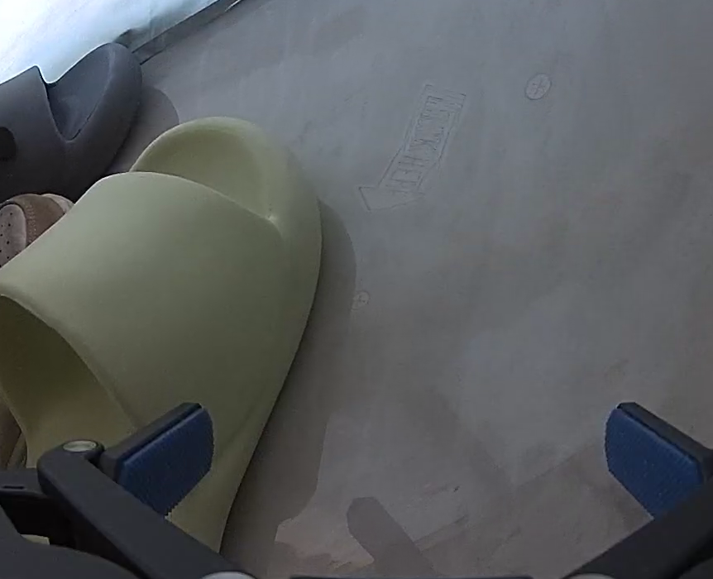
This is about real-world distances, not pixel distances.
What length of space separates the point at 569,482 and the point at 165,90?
0.314 meters

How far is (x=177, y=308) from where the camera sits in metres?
0.180

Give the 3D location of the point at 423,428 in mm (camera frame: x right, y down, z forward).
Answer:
(20, 43, 188)

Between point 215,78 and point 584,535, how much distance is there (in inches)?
11.78

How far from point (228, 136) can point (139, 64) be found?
0.163m

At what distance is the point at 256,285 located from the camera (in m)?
0.200

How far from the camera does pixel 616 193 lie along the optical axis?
0.658 ft

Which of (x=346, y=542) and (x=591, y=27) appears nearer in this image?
(x=346, y=542)

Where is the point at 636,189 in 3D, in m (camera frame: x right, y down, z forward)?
(0.097, -0.034, 0.198)

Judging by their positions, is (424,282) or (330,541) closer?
(330,541)

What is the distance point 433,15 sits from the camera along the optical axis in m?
0.289

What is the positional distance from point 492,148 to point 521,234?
4.3 centimetres

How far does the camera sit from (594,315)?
18.3 centimetres

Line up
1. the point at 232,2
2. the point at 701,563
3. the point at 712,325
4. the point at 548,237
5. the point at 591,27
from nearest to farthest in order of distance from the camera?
1. the point at 701,563
2. the point at 712,325
3. the point at 548,237
4. the point at 591,27
5. the point at 232,2

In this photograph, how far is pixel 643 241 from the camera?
0.616 feet

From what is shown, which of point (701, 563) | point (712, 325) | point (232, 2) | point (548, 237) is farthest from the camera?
point (232, 2)

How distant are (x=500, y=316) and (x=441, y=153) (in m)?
0.078

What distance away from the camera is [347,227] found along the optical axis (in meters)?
0.240

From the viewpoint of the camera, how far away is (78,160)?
12.24 inches

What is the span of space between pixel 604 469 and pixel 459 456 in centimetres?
4.3

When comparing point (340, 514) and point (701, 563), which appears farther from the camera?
point (340, 514)

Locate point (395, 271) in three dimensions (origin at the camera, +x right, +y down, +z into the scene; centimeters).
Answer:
(1.4, -0.6, 22.1)

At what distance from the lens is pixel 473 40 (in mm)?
267
